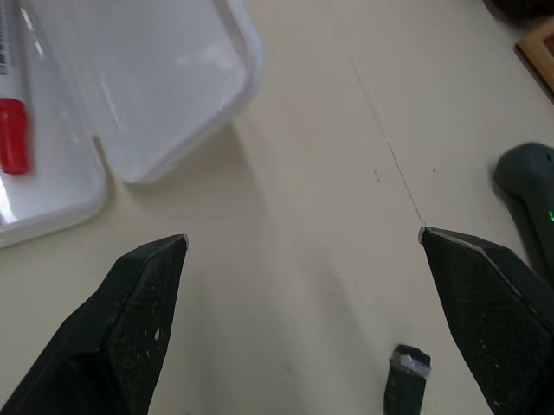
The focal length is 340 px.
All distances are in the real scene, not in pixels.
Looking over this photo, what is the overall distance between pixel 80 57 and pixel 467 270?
0.196 m

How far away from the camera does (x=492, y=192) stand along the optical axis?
303 millimetres

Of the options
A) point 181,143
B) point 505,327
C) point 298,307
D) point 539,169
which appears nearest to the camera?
point 505,327

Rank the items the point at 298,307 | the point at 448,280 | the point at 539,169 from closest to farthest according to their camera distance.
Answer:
the point at 448,280, the point at 298,307, the point at 539,169

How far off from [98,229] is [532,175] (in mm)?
312

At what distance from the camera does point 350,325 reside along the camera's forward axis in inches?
7.73

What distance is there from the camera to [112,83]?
6.59 inches

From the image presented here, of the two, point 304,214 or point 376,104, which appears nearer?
point 304,214

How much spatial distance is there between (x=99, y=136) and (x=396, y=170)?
0.201m

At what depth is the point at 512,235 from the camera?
296 mm

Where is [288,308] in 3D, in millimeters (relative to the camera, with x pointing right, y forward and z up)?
(8, 183, -54)

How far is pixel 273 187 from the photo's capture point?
204 millimetres

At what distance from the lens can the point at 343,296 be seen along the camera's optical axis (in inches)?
7.87

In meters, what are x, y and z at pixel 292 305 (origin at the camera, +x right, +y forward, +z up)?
(0.010, 0.185, -0.053)

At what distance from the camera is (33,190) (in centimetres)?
15.0

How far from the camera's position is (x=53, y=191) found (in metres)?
0.153

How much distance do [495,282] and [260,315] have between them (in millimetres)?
124

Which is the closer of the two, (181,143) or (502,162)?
(181,143)

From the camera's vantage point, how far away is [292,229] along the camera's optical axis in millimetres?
201

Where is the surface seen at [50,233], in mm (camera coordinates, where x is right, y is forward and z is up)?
(-96, 146, -11)

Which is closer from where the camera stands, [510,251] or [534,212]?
[510,251]

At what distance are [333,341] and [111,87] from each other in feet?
0.582

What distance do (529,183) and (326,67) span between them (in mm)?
188
